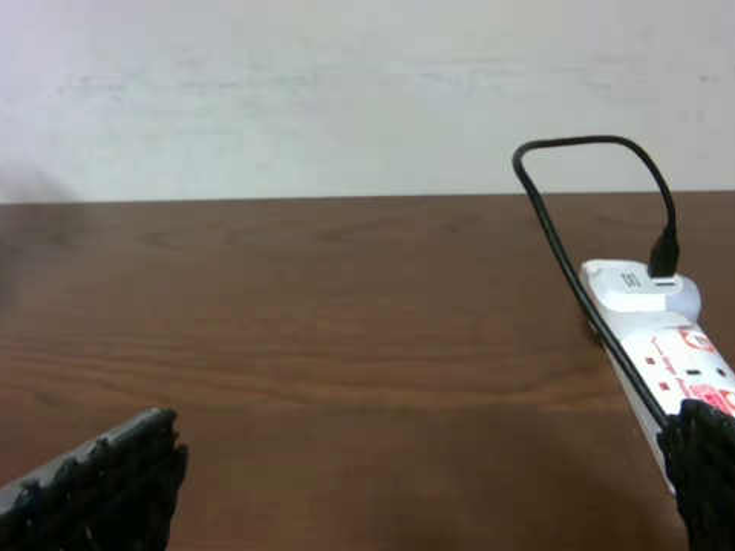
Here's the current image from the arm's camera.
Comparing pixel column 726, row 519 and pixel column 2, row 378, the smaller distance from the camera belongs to pixel column 726, row 519.
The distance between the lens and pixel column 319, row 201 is 627 millimeters.
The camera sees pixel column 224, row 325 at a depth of 420 millimeters.
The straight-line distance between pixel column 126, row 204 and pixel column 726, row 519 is 717 millimeters.
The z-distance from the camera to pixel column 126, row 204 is 674 millimeters.
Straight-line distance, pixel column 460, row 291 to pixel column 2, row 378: 358 millimeters.
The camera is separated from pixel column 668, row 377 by 282 millimeters.
